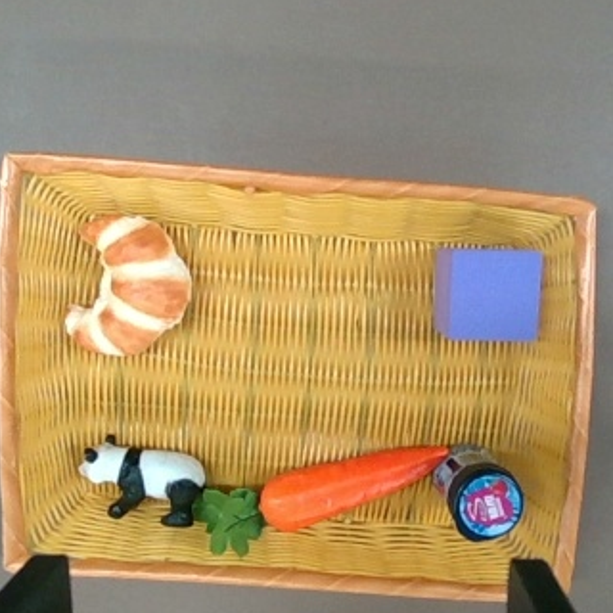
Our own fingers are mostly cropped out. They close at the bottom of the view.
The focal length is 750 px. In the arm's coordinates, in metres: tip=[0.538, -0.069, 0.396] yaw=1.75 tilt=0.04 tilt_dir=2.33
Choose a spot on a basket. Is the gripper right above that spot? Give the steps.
Basket: pixel (305, 357)
Going straight down, the gripper lands at: (303, 372)
Error right in the picture: about 0.001 m
Error up in the picture: about 0.012 m
Picture right, in the arm's axes = (cos(yaw), sin(yaw)) = (cos(1.75), sin(1.75)) = (-0.178, 0.984)
Picture up, in the arm's axes = (-sin(yaw), cos(yaw)) = (-0.984, -0.178)
Move = error right * picture right + error up * picture up = 0.001 * (-0.178, 0.984) + 0.012 * (-0.984, -0.178) = (-0.012, -0.001) m
New position = tip + move = (0.538, -0.069) + (-0.012, -0.001) = (0.526, -0.070) m
Length of the move = sqrt((-0.012)^2 + (-0.001)^2) = 0.012 m
Lined up (within 0.02 m)? 0.012 < 0.02, so yes
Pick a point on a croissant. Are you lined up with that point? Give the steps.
Croissant: pixel (144, 284)
Going straight down, the gripper lands at: (303, 372)
Error right in the picture: about -0.105 m
Error up in the picture: about 0.069 m
Picture right, in the arm's axes = (cos(yaw), sin(yaw)) = (cos(1.75), sin(1.75)) = (-0.178, 0.984)
Picture up, in the arm's axes = (-sin(yaw), cos(yaw)) = (-0.984, -0.178)
Move = error right * picture right + error up * picture up = -0.105 * (-0.178, 0.984) + 0.069 * (-0.984, -0.178) = (-0.049, -0.116) m
New position = tip + move = (0.538, -0.069) + (-0.049, -0.116) = (0.489, -0.185) m
Length of the move = sqrt((-0.049)^2 + (-0.116)^2) = 0.126 m
Lined up (within 0.02 m)? 0.126 >= 0.02, so no
